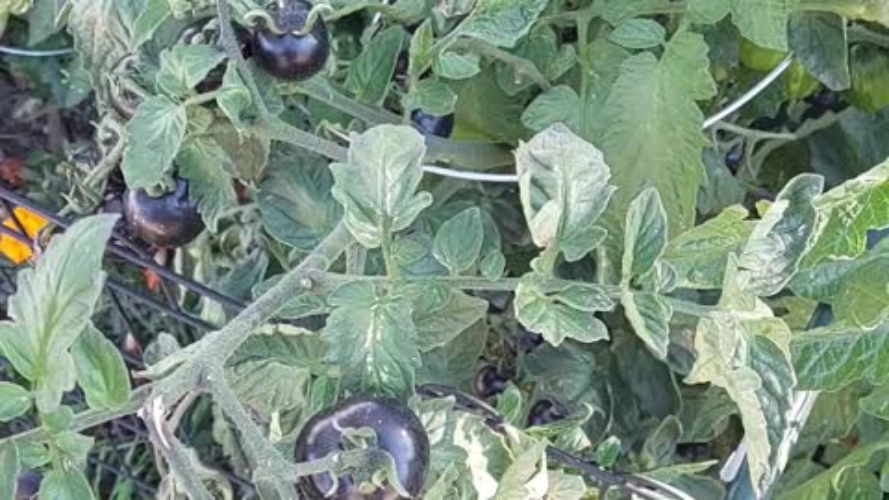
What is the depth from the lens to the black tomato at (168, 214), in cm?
72.0
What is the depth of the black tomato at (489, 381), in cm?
93.0
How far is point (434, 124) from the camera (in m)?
0.75
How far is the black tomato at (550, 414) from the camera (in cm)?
85.3
